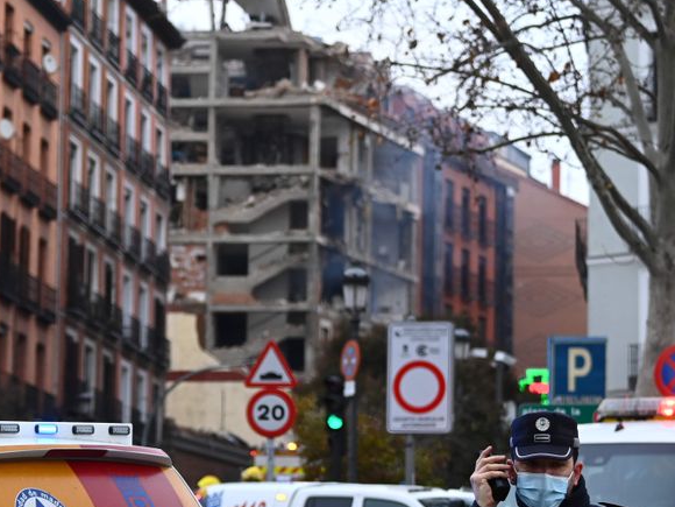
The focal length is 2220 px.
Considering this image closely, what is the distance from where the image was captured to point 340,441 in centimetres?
2929

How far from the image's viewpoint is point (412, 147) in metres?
24.6

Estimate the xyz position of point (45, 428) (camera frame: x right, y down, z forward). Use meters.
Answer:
(-1.00, 0.60, 7.62)

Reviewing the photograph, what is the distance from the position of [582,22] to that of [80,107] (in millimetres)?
48011

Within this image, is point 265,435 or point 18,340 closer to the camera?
point 265,435

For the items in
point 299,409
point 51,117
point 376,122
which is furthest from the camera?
point 51,117

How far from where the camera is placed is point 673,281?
2493 cm

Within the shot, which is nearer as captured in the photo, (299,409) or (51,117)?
(299,409)

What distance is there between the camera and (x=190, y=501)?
25.7 feet

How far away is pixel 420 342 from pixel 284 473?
702 inches

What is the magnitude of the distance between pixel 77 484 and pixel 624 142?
60.2ft

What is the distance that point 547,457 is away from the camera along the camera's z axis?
6120mm

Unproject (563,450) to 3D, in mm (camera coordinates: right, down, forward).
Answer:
(625, 543, 6133)

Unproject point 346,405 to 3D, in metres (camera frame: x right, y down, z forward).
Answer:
(0.12, 2.07, 30.35)

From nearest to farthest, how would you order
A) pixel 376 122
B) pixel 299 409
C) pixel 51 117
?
1. pixel 376 122
2. pixel 299 409
3. pixel 51 117

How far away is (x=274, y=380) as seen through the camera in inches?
1016

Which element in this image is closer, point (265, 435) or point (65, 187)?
point (265, 435)

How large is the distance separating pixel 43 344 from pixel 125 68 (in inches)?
552

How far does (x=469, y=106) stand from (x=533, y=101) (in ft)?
2.84

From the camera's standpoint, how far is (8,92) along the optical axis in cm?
6505

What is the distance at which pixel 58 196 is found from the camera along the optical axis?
70173mm

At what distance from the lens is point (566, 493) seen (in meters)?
6.11

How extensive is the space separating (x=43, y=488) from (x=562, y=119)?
17.5 m
